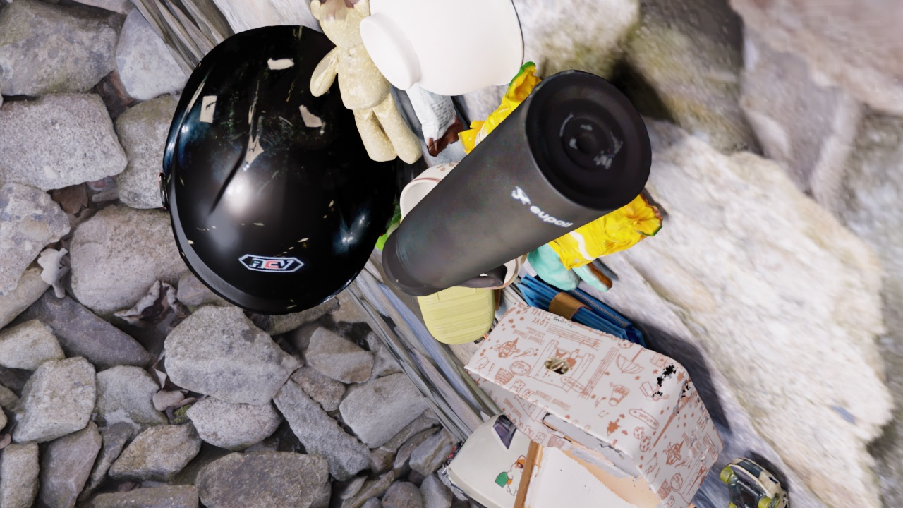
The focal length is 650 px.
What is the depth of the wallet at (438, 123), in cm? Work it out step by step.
Endpoints: (417, 86), (454, 161)
True size ≈ 7.5 cm
Apparent size = √((454 − 417)² + (161 − 86)²) = 84 px
Depth = focal length × true size / apparent size = 650 × 7.5 / 84 = 58.0 cm
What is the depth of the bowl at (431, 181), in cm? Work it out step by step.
Endpoints: (417, 175), (502, 288)
True size ≈ 11.5 cm
Apparent size = √((502 − 417)² + (288 − 175)²) = 141 px
Depth = focal length × true size / apparent size = 650 × 11.5 / 141 = 53.0 cm
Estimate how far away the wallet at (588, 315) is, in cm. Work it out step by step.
Endpoints: (517, 285), (640, 331)
True size ≈ 11.9 cm
Apparent size = √((640 − 517)² + (331 − 285)²) = 131 px
Depth = focal length × true size / apparent size = 650 × 11.9 / 131 = 59.0 cm
